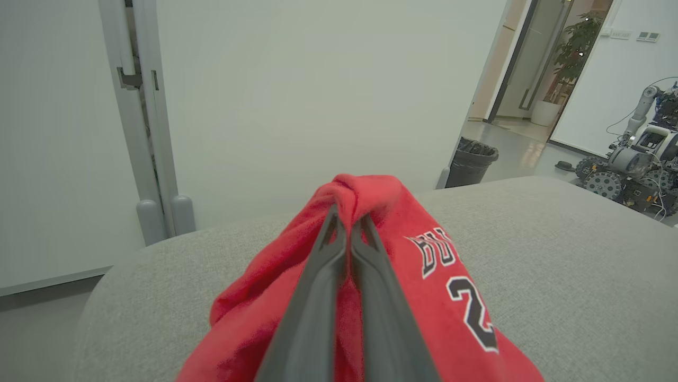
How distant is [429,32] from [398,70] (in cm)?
13.7

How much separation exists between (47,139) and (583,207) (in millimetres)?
1047

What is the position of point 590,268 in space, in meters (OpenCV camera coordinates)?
(0.351, 0.110, 0.344)

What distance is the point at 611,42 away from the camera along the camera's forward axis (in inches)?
94.58

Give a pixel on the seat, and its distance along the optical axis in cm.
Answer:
[555,255], 36.0 cm

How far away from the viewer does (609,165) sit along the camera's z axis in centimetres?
161.5

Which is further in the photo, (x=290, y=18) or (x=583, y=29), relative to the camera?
(x=583, y=29)

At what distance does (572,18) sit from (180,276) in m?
5.050

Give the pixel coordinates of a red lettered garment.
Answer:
(424, 265)

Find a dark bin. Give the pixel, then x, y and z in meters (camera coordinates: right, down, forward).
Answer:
(471,159), at (0.548, -0.121, 1.055)

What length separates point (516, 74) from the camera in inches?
132.70

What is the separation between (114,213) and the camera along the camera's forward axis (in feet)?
1.776

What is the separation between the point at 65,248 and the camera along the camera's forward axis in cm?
51.9

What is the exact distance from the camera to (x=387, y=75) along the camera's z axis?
0.715 m

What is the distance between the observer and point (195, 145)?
562 millimetres

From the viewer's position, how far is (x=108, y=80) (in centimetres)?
44.0

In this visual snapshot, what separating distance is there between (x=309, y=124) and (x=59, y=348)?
0.695 metres

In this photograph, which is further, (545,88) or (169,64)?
(545,88)

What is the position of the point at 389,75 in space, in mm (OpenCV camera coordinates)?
(144, -317, 716)

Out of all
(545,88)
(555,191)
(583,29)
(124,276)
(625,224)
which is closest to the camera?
(124,276)
